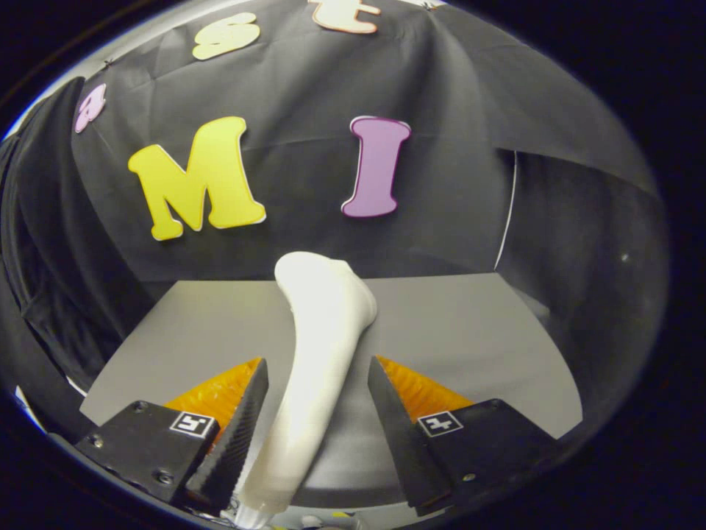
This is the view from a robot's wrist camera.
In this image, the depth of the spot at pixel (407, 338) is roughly 23.9 centimeters.
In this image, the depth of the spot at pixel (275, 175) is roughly 47.9 centimeters.
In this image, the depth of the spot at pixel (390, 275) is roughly 68.1 centimeters.
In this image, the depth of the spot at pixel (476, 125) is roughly 44.6 centimeters.
